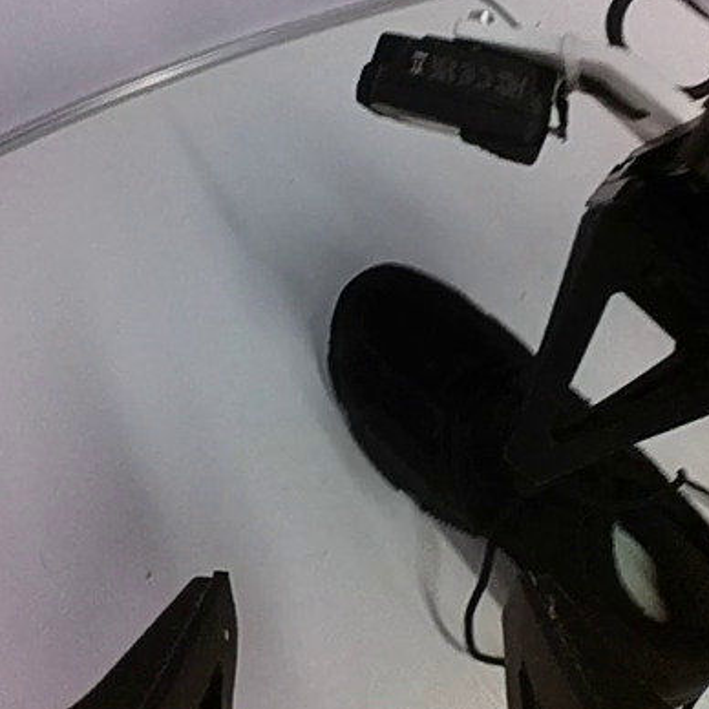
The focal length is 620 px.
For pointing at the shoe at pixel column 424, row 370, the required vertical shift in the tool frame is down.
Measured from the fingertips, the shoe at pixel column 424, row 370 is 0.194 m away.
